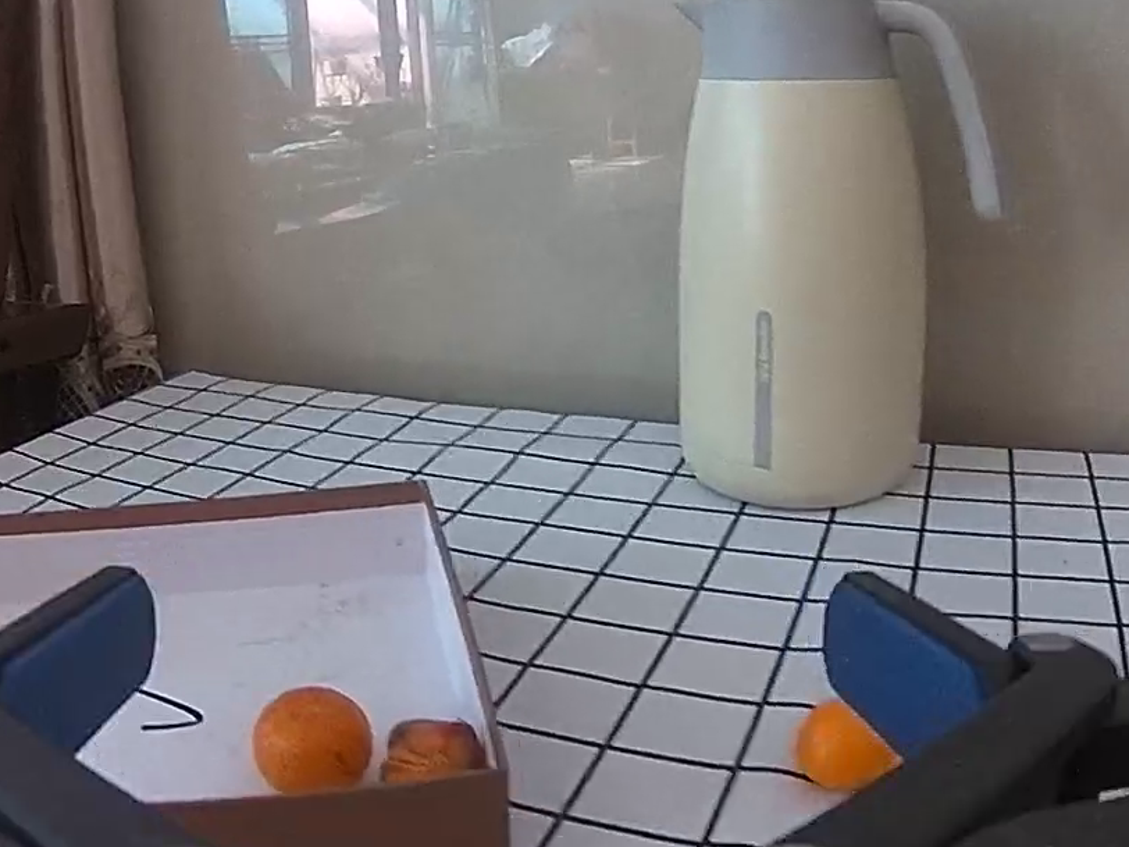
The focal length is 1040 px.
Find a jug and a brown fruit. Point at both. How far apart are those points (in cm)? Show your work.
Jug: at (800, 189), depth ≈ 47.5 cm
Brown fruit: at (421, 748), depth ≈ 29.7 cm
Gap in the image plane ≈ 25.6 cm
Depth gap = 47.5 − 29.7 = 17.8 cm
Distance = √(gap in the image plane² + depth gap²) = √(25.6² + 17.8²) = 31.2 cm
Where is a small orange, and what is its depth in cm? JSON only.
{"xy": [313, 736], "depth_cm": 30.7}
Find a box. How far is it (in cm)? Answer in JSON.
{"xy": [275, 591], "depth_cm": 45.8}
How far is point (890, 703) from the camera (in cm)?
10.7
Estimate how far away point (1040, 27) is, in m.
0.517
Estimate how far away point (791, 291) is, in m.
0.483
